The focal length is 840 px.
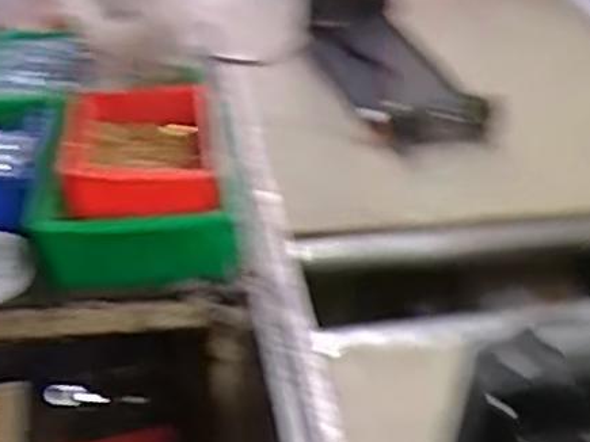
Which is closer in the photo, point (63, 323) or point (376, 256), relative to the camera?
point (63, 323)

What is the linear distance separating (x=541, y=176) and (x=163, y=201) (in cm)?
45.9

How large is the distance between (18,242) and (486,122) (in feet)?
1.849

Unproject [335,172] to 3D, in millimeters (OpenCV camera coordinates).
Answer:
(48, -56, 986)

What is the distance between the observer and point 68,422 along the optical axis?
1.037m

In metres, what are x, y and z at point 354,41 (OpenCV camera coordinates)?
(0.085, -0.254, 1.204)

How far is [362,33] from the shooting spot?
1211 millimetres

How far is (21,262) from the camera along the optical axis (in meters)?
0.770

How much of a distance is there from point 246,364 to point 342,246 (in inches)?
6.49

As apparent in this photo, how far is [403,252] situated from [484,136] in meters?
0.242

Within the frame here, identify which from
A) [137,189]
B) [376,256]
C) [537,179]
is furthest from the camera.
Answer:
[537,179]

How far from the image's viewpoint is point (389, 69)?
1202mm

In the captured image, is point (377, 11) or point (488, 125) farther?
point (377, 11)

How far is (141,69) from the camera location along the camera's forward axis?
0.924m

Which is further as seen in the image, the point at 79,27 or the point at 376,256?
the point at 79,27

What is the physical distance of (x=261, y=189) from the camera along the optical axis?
917mm

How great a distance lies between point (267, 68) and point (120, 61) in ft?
0.947

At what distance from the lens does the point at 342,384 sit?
2.265 ft

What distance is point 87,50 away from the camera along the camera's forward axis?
0.980 meters

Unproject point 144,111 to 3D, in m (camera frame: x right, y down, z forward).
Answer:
(-0.159, -0.115, 0.898)

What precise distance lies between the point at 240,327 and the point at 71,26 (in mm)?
440

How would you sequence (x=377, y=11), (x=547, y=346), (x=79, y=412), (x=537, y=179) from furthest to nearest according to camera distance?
(x=377, y=11), (x=79, y=412), (x=537, y=179), (x=547, y=346)

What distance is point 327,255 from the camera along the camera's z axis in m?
0.869
